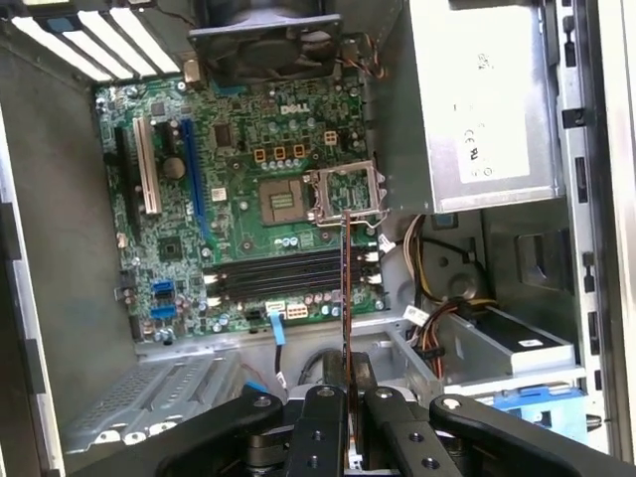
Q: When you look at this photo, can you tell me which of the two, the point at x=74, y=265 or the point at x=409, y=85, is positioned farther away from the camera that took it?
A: point at x=74, y=265
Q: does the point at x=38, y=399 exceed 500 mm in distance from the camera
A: no
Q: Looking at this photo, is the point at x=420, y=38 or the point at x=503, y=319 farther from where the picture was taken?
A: point at x=503, y=319
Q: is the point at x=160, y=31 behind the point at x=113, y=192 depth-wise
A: no
